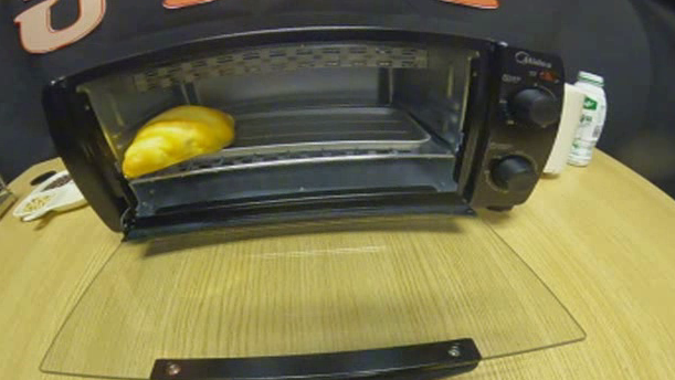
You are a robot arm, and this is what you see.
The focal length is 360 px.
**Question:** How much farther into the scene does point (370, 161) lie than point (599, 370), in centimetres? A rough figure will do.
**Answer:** 12

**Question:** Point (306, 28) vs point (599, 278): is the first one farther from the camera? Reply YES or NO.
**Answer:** NO

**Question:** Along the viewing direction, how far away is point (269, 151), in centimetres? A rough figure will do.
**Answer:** 29

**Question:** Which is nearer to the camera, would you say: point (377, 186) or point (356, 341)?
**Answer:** point (356, 341)

